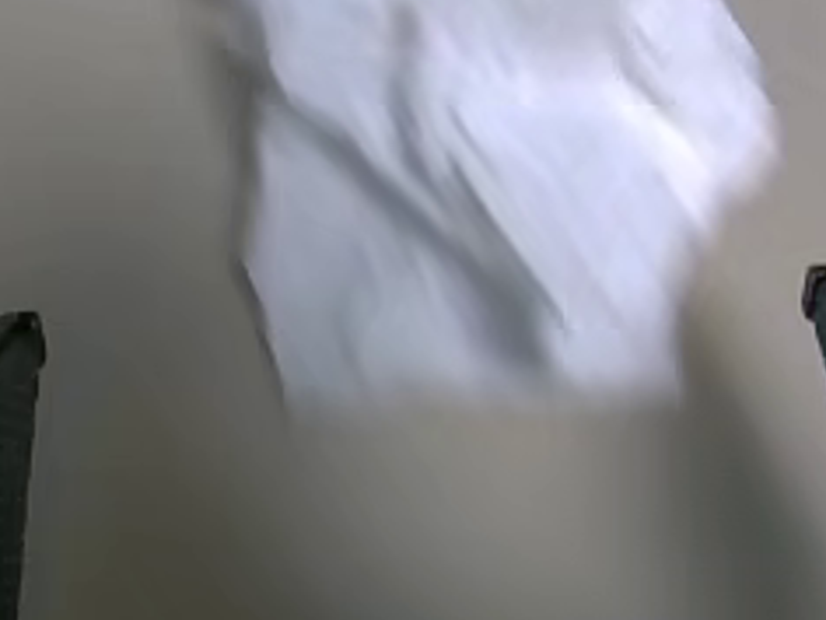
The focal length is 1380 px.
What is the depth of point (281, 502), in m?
0.133
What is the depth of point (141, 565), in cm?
12.9
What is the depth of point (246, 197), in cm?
15.4
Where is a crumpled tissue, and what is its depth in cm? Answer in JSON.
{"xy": [495, 96], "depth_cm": 15.0}
